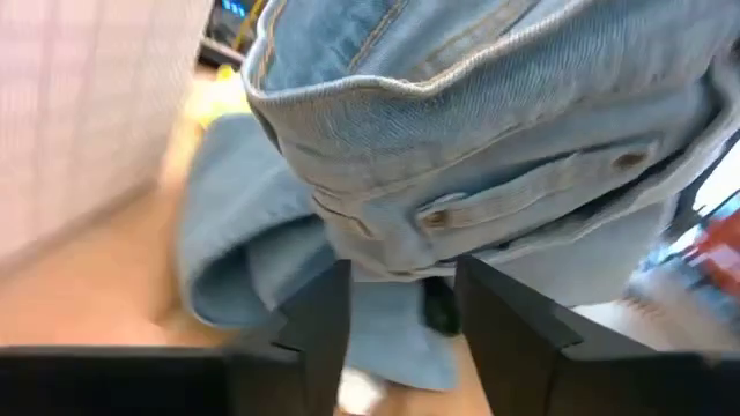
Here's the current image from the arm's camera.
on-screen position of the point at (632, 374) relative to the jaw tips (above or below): Below.
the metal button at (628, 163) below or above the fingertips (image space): Above.
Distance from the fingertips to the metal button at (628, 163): 0.087 m.
